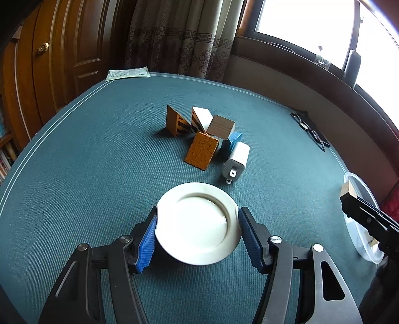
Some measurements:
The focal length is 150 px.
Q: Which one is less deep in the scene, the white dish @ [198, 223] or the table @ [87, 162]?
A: It looks like the white dish is nearer.
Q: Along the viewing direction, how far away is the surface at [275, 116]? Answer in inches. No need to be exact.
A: It's 15 inches away.
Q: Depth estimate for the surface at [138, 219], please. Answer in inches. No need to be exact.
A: The depth is 5 inches.
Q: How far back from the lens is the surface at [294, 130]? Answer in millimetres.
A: About 350 millimetres from the camera.
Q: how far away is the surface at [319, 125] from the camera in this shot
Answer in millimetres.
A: Looks like 492 millimetres.
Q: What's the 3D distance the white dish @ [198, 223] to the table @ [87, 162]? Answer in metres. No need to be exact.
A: Just about 0.16 metres.
